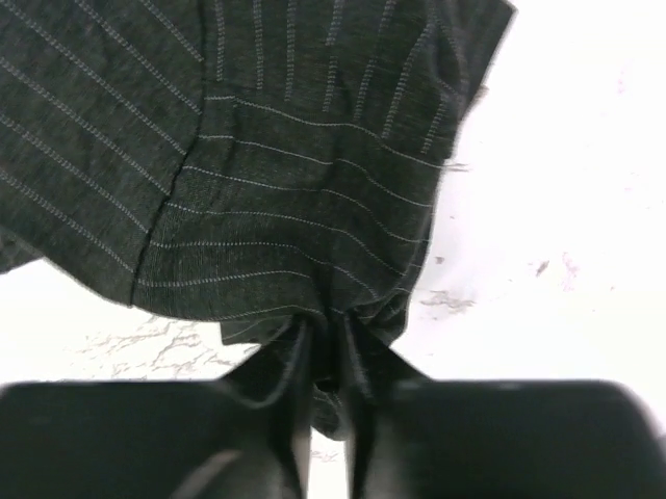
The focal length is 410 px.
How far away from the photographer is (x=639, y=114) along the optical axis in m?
0.251

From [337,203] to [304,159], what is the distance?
0.085 feet

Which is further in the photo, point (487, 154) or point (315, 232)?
point (487, 154)

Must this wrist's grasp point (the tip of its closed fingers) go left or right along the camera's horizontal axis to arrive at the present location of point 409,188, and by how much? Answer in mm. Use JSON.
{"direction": "right", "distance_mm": 38}

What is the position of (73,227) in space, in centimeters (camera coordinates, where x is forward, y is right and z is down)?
(17.3, -11.0, -1.0)

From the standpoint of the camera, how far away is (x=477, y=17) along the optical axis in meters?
0.196

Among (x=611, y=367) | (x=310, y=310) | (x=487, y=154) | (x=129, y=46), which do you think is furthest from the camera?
(x=611, y=367)

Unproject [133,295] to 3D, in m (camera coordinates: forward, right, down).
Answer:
(0.180, -0.088, 0.020)

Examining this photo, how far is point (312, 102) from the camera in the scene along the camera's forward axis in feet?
0.623

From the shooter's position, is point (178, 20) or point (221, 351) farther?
point (221, 351)

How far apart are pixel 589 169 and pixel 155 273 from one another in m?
0.261

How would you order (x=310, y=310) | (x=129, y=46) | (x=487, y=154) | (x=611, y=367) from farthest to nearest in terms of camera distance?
1. (x=611, y=367)
2. (x=487, y=154)
3. (x=129, y=46)
4. (x=310, y=310)

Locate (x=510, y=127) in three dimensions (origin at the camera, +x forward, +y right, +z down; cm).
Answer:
(23.0, 10.2, -7.0)

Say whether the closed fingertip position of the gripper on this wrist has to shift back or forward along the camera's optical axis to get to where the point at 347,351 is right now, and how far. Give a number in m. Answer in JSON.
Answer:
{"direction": "back", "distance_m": 0.054}

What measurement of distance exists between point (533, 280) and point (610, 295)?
7.8 centimetres

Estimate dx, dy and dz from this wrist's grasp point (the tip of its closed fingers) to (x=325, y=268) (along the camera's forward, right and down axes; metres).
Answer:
(0.027, -0.001, -0.013)

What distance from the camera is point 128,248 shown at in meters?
0.177

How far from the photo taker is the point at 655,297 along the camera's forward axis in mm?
318

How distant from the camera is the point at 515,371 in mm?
306

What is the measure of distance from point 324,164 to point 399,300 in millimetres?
74

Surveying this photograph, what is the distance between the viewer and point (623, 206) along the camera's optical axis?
275mm

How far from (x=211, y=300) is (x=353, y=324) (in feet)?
0.263

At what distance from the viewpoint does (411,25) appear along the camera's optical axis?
179mm

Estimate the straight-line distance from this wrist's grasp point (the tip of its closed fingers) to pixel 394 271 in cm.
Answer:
4.9

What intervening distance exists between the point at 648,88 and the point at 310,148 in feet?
0.710

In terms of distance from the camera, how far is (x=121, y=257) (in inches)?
6.98

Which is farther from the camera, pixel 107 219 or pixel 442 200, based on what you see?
pixel 442 200
